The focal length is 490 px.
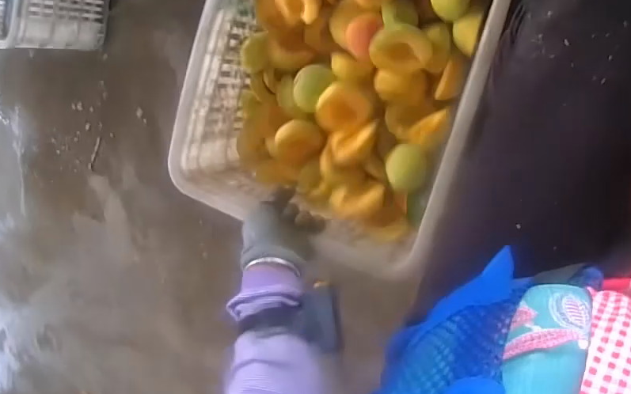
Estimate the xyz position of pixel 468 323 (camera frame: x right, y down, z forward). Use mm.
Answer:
(90, 80, 280)

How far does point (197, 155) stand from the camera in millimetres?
685

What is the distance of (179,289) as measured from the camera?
1080 millimetres

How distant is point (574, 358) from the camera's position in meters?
0.224

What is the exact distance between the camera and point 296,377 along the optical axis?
43.8 centimetres

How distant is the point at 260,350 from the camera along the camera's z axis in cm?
45.8

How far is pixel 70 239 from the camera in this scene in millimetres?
1240

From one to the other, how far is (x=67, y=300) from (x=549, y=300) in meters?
1.401

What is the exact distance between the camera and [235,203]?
2.079 feet

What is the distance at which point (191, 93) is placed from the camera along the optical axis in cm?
61.7

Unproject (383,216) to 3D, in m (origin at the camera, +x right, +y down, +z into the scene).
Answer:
(0.084, 0.025, 0.604)

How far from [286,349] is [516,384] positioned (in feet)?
0.903

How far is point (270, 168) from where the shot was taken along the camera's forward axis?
720mm

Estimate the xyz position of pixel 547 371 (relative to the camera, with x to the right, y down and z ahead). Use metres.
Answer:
(0.116, 0.096, 0.223)
